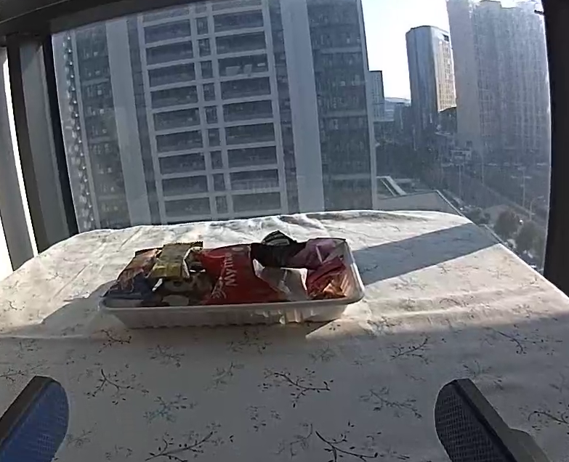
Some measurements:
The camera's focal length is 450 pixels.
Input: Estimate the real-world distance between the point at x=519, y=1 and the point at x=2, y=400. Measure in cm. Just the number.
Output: 109.1
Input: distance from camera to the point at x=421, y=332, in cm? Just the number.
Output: 40.7
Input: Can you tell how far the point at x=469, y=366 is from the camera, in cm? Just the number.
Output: 34.1
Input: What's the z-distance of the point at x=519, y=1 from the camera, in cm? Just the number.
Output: 77.5
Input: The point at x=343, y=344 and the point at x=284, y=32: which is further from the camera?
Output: point at x=284, y=32
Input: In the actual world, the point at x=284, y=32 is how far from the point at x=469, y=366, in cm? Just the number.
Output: 71.9
